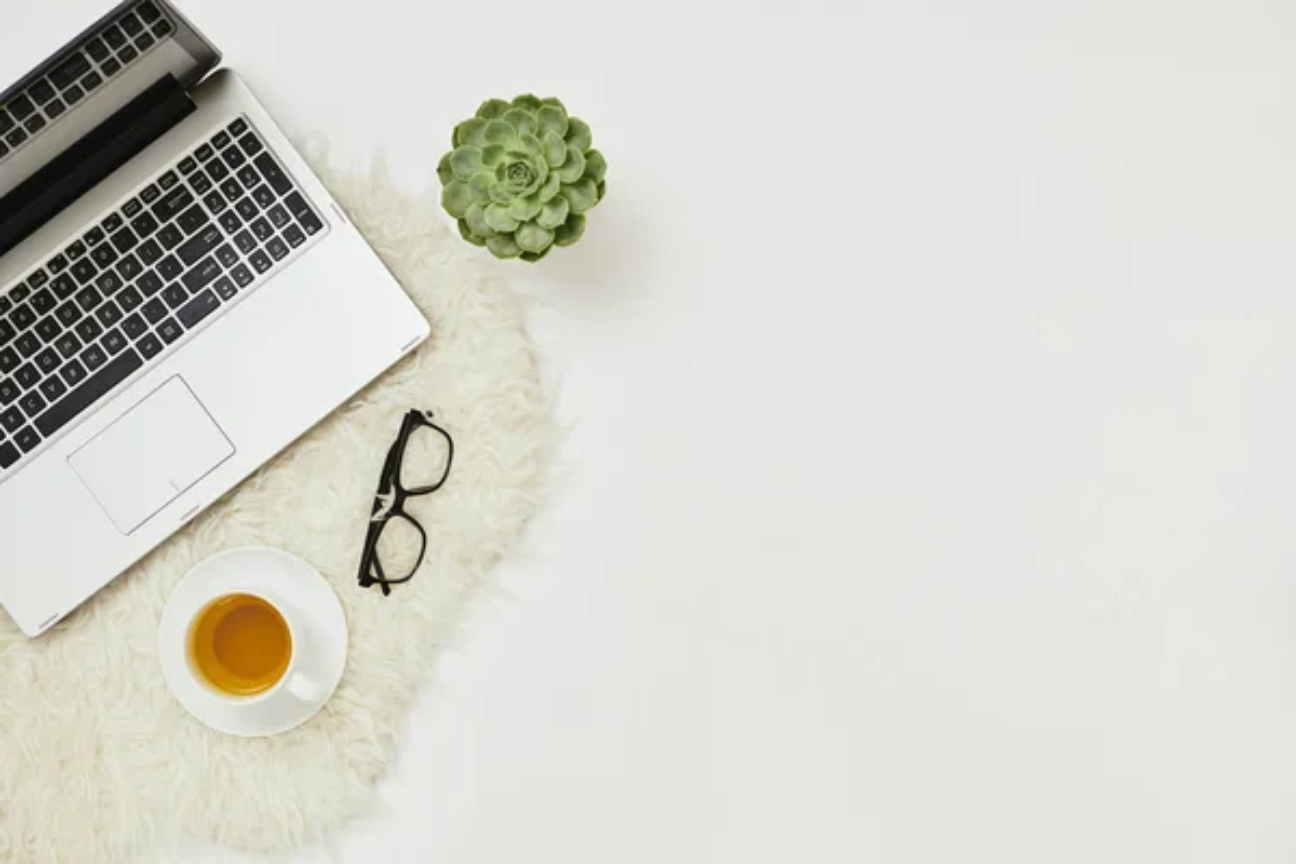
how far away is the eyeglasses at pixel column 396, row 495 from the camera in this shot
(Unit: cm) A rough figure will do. roughly 136 cm
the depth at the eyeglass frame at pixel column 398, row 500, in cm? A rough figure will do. roughly 136 cm
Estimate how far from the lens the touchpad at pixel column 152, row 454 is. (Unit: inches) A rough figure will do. roughly 52 in
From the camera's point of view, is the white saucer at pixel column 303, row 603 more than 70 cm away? yes
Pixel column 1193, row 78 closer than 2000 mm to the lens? yes
